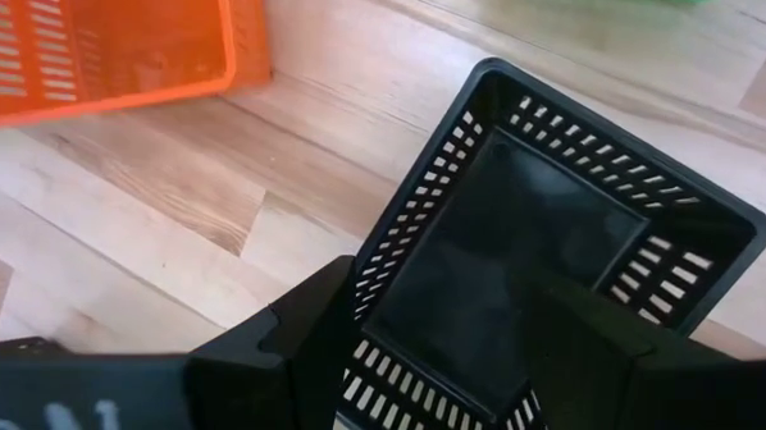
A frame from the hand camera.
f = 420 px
(1) Quick check: the black basket @ x=537, y=192 or the orange basket @ x=104, y=39, which is closer to the claw? Format: JSON
Solution: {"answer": "black basket"}
